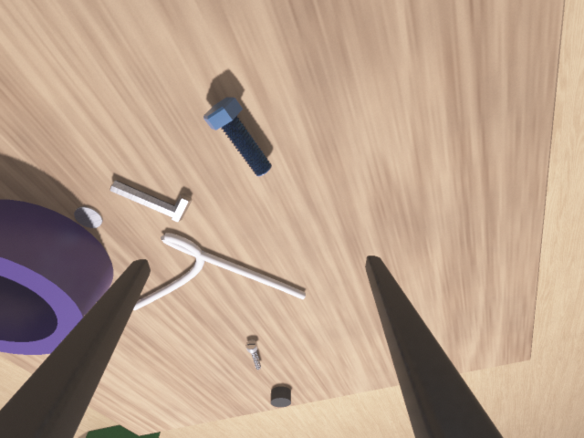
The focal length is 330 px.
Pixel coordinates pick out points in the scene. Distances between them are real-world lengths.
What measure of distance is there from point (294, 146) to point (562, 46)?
1.01 m

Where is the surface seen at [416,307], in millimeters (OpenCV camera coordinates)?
(113, 80, 296)

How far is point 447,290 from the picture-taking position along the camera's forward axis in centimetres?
28.3

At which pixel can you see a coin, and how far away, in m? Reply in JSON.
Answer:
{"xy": [88, 216], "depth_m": 0.227}

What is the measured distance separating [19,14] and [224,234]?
16.1 centimetres

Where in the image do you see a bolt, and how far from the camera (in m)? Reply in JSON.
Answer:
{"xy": [237, 133], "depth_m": 0.180}

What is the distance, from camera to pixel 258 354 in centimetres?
34.0

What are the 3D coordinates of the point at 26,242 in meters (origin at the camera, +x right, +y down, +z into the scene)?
(-0.163, 0.014, 0.201)

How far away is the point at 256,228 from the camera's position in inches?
9.39

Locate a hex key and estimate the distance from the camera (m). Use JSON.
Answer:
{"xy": [152, 201], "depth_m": 0.216}

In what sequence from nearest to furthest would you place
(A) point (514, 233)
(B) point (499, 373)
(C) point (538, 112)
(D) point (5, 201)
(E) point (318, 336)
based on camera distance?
(C) point (538, 112)
(D) point (5, 201)
(A) point (514, 233)
(E) point (318, 336)
(B) point (499, 373)

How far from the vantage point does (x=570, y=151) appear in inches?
39.49

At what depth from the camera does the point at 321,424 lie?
2.19 m

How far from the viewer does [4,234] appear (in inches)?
7.76

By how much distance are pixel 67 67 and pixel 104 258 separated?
0.443ft

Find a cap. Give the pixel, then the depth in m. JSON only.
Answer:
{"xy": [280, 397], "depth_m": 0.371}

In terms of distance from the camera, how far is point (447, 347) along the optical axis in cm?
33.7

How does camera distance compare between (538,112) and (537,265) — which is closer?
(538,112)

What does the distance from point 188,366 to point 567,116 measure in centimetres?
116.7

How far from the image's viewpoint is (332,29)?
0.534 ft

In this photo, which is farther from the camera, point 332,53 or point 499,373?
point 499,373
